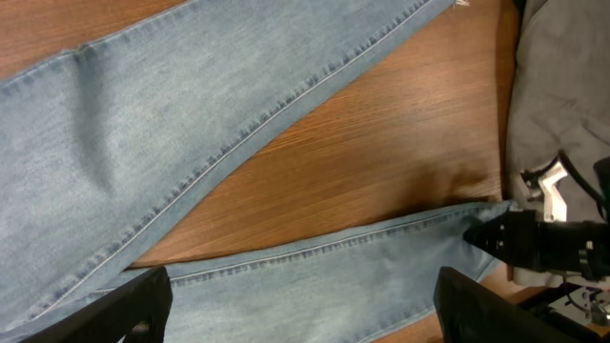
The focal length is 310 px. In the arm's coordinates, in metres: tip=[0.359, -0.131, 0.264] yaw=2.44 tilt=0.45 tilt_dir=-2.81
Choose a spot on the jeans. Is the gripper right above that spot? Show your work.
Jeans: pixel (138, 115)
Spot straight below the gripper: (247, 184)
Gap right in the image ≈ -0.114 m
Gap up in the image ≈ 0.076 m
Image right, in the arm's axes = (cos(yaw), sin(yaw)) = (cos(2.44), sin(2.44)) = (-0.764, 0.645)
Image up, in the arm's axes = (-sin(yaw), cos(yaw)) = (-0.645, -0.764)
Move = gap right · image right + gap up · image up = -0.114 · (-0.764, 0.645) + 0.076 · (-0.645, -0.764) = (0.038, -0.132) m
Goal = tip + move = (0.359, -0.131) + (0.038, -0.132) = (0.397, -0.263) m
Length of the move = √(0.038² + (-0.132)²) = 0.137 m
Lined up (within 0.02 m)? 0.137 ≥ 0.02, so no
